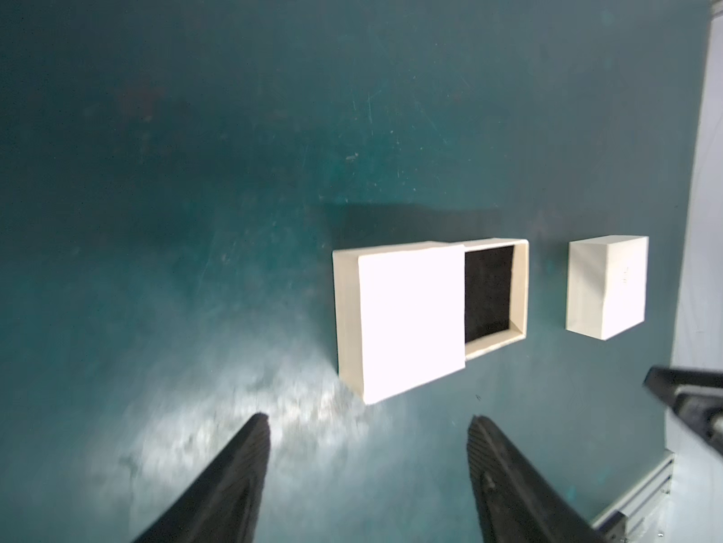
Operator: Tell me the distance between the small closed cream box at (607,287) and the point at (284,340). Reply in plain English.
Robot: Roughly 12.0 inches in a straight line.
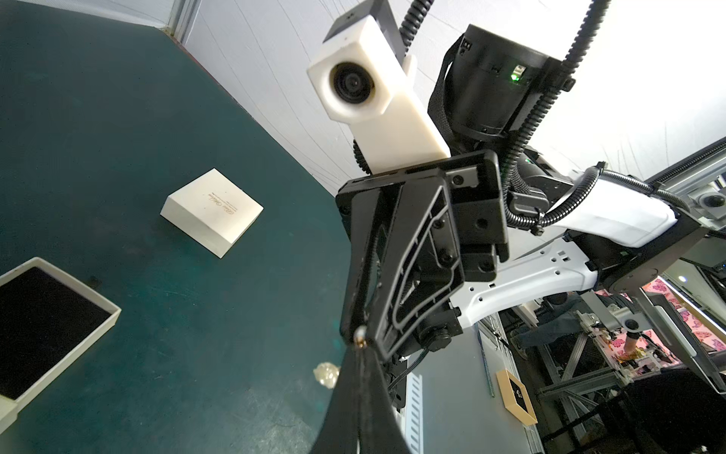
Operator: Tell me the distance between the point at (436,434) and the white box sleeve at (212,212). Reply in plain English.
Robot: Roughly 18.8 inches in a straight line.
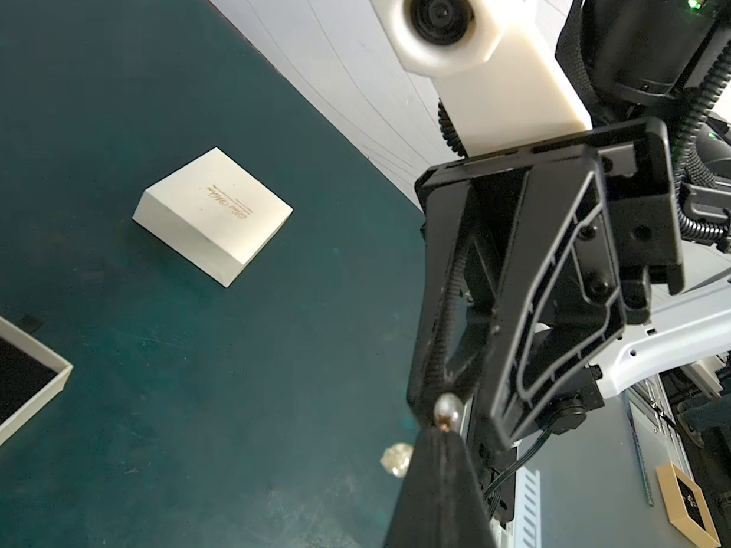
Operator: Tell me the distance between the point at (202,360) and the point at (225,356). Reply in plain English.
Robot: Roughly 0.7 inches in a straight line.
